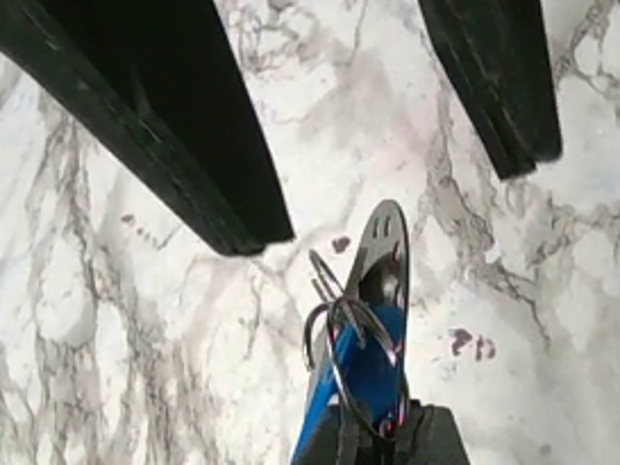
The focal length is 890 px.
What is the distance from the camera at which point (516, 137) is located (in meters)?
0.112

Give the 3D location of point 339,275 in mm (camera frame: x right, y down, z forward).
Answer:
(13, 18, 369)

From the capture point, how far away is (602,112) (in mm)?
310

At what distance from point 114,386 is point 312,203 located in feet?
0.460

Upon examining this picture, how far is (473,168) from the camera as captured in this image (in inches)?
13.41

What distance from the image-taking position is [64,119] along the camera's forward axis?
58.0 cm

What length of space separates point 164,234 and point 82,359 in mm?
79

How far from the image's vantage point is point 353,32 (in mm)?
418

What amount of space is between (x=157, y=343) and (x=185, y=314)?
0.068 feet

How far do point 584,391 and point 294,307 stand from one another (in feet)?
0.467

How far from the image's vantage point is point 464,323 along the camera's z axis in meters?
0.317

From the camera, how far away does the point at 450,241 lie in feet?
1.099

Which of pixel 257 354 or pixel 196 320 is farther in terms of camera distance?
pixel 196 320

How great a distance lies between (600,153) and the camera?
304mm

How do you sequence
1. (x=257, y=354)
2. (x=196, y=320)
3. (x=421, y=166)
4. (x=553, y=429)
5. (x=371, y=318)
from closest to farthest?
(x=371, y=318) < (x=553, y=429) < (x=421, y=166) < (x=257, y=354) < (x=196, y=320)

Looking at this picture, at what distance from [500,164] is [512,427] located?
0.627 feet

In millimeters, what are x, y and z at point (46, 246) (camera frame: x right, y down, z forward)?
(-150, 9, 539)

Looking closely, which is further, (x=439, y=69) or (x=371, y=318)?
(x=439, y=69)

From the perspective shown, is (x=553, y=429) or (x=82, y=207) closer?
(x=553, y=429)

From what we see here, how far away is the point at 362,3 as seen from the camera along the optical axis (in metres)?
0.422

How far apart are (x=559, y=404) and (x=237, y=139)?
0.181 m

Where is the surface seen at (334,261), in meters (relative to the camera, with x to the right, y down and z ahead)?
(0.011, 0.013, 0.374)

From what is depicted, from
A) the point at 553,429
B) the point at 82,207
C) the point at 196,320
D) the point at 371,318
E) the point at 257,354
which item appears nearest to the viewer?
the point at 371,318
